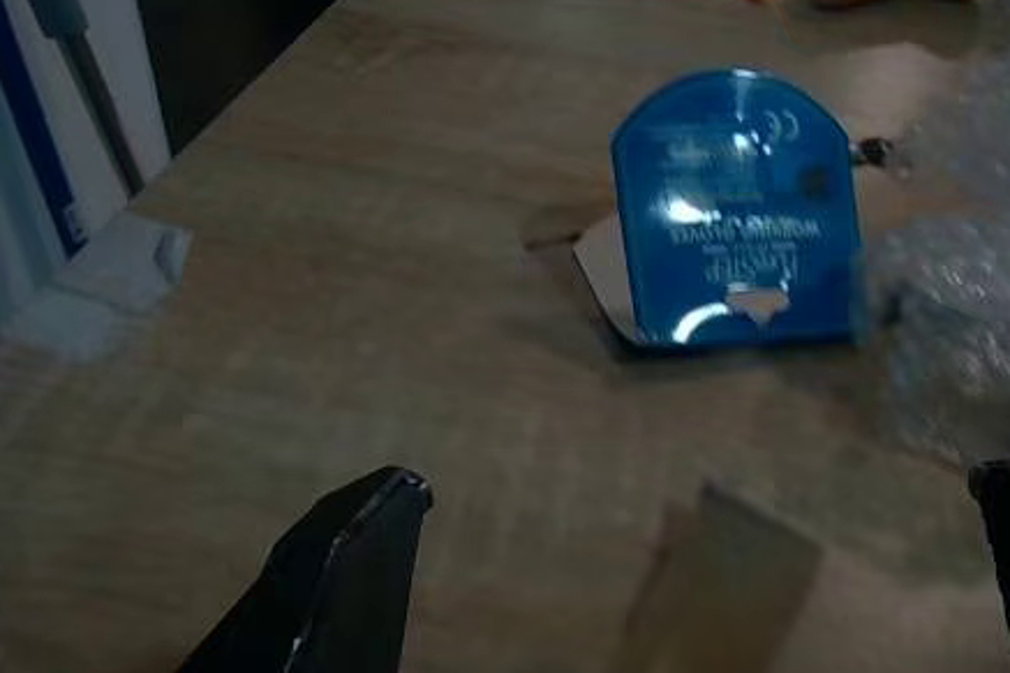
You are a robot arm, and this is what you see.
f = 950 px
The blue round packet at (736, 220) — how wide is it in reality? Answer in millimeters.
Best guess: 69mm.
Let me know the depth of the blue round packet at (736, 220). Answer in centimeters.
I'd estimate 26.3cm.
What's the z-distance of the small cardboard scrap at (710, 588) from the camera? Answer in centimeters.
Estimated at 19.9cm.
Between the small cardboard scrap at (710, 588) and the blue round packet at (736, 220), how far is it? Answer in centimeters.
roughly 10.9cm
